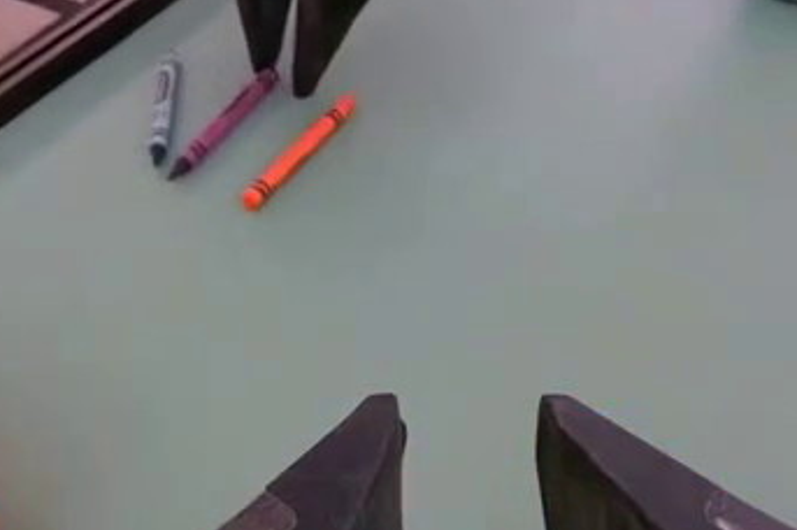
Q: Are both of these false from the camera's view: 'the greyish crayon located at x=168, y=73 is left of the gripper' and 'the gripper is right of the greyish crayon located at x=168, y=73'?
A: no
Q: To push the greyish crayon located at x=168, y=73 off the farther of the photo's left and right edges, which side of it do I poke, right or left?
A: left
